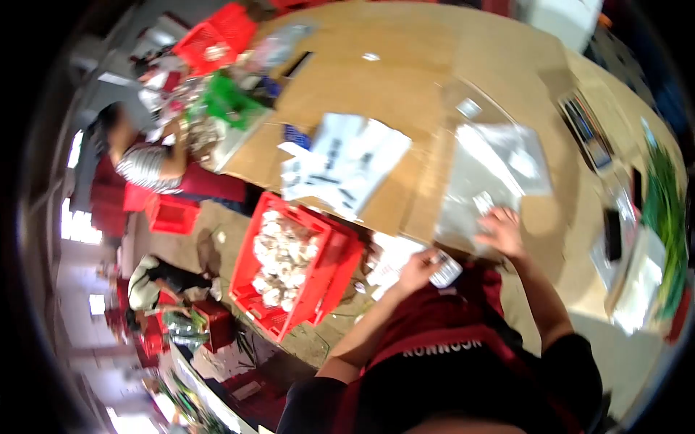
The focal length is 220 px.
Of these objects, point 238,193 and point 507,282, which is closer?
point 507,282

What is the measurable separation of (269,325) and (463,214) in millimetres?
995

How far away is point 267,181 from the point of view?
2.511ft

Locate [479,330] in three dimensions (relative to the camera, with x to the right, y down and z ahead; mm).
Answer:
(160, 158, 252)

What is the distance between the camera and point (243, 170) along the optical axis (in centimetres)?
80.3

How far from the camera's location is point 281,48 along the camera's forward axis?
3.040 feet

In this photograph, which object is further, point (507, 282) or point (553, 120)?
point (507, 282)

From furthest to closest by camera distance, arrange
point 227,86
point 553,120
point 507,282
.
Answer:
point 507,282 → point 227,86 → point 553,120

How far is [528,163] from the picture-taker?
0.455m

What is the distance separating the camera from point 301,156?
0.711 metres

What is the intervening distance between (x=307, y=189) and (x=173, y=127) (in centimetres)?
101.9

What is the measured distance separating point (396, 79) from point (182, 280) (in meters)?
2.338

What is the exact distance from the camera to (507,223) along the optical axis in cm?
47.7

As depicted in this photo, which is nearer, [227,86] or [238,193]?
[227,86]

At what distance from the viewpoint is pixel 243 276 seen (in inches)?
42.59

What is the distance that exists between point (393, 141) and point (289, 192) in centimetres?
36.9

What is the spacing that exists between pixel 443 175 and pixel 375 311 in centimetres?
38.1

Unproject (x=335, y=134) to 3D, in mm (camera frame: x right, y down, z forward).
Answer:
(-93, -260, 662)

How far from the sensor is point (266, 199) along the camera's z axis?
1.046 metres

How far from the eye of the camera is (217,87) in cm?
54.8

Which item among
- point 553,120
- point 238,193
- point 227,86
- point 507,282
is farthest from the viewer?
point 238,193

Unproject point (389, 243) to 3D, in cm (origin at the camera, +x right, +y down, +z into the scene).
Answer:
(13.7, 14.9, 126.5)

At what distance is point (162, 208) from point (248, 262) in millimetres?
1912
